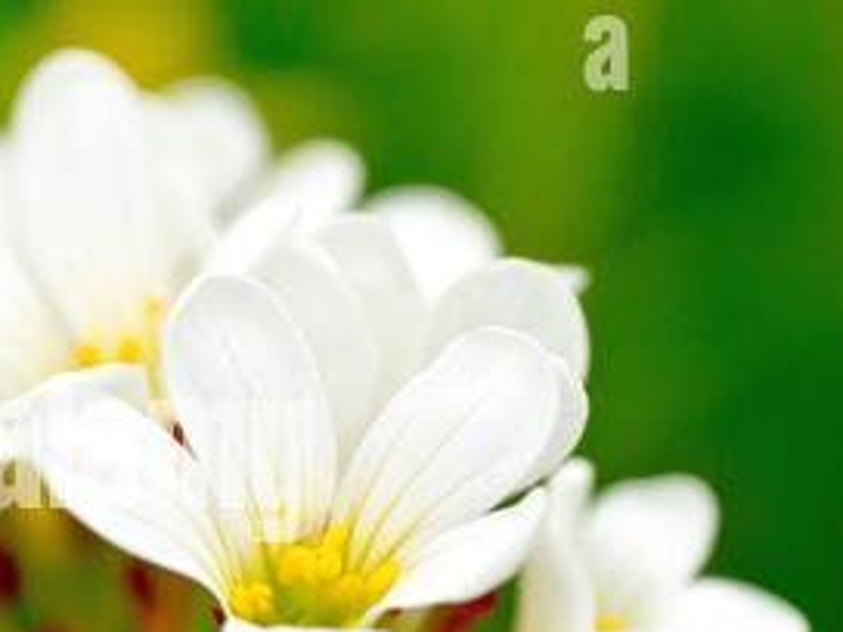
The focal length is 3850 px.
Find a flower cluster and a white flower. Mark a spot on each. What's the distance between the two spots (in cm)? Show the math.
Flower cluster: pixel (178, 444), depth: about 10.0 cm
White flower: pixel (320, 466), depth: about 10.2 cm
Difference in the image plane: about 0.4 cm
Depth difference = 10.2 - 10.0 = 0.2 cm
Straight-line distance = sqrt(difference in the image plane^2 + depth difference^2) = sqrt(0.4^2 + 0.2^2) = 0.4 cm
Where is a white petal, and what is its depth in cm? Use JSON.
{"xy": [97, 193], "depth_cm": 11.0}
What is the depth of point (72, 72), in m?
0.111
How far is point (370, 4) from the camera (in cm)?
14.9
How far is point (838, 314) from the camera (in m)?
0.144
